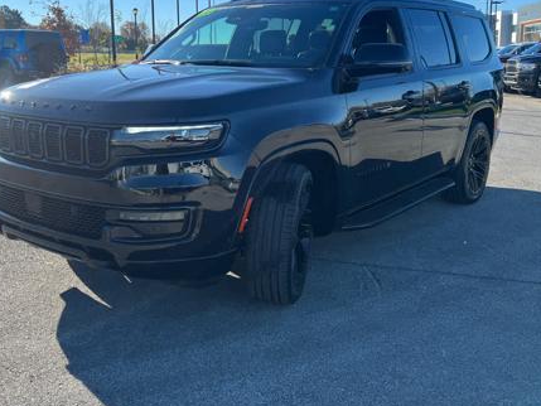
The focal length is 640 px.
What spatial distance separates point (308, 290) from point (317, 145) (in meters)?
1.01

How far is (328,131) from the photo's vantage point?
3.87 m

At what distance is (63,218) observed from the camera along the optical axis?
3.27m

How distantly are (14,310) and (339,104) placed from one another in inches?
92.3

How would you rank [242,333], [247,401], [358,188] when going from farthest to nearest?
[358,188] → [242,333] → [247,401]

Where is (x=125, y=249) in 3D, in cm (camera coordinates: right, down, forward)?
(-71, 23, 310)

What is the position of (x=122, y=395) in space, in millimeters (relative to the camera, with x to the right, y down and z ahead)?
(-680, 884, 2937)

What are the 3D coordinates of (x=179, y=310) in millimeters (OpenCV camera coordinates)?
(-548, 648, 3838)

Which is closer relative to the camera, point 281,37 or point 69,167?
point 69,167

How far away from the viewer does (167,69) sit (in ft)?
13.5

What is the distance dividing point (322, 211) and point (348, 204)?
0.19 meters

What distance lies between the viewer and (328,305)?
400cm

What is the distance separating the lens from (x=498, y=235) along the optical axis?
5.61m

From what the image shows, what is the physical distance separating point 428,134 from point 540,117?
36.1ft

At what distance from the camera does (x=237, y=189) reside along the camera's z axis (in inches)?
127

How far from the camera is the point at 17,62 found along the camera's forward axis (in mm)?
18113

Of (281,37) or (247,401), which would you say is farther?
(281,37)

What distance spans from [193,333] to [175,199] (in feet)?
2.91

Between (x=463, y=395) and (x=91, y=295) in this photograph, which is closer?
(x=463, y=395)

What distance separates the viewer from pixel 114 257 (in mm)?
3138

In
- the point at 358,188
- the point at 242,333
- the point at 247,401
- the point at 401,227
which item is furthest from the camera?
the point at 401,227

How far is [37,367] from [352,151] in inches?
89.8

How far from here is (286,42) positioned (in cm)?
432
